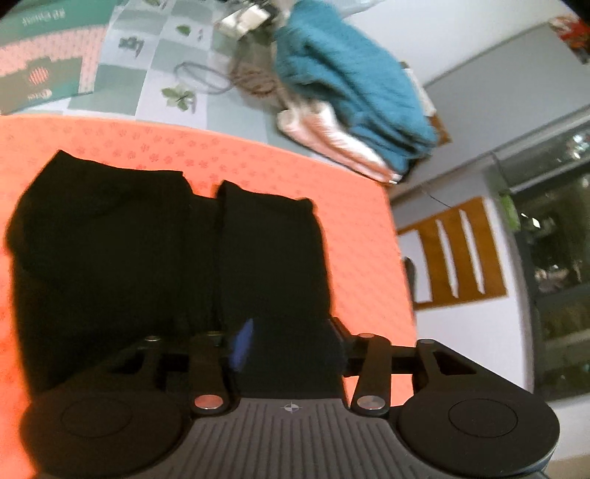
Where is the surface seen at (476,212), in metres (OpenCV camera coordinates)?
(0.758, -0.184, 0.933)

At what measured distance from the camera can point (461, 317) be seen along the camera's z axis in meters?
1.55

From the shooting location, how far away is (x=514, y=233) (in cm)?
129.7

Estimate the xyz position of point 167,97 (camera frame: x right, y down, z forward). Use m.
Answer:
(-0.171, -0.222, 0.311)

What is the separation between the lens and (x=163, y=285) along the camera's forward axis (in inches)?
9.13

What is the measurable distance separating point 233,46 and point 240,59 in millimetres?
43

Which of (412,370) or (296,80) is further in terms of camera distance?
(296,80)

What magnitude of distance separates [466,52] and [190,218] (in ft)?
4.69

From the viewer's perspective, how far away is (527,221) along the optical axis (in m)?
1.22

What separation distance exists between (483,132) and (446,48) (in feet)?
1.43

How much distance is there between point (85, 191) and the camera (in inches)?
7.93

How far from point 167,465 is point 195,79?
1.523 ft

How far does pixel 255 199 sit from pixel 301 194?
0.11 metres

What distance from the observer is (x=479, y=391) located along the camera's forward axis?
5.7 cm

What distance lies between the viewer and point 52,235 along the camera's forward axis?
17.9cm

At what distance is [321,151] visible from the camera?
0.46 metres

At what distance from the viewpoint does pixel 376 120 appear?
1.294ft

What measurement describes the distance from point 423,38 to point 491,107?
1.391 feet

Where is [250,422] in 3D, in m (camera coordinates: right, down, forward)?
(-0.009, 0.038, 0.055)

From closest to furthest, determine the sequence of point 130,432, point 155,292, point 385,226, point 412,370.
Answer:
point 130,432 < point 412,370 < point 155,292 < point 385,226

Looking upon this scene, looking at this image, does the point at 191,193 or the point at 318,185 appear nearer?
the point at 191,193

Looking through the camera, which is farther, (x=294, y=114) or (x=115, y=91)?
(x=294, y=114)

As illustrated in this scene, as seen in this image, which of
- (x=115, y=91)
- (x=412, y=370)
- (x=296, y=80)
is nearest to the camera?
(x=412, y=370)
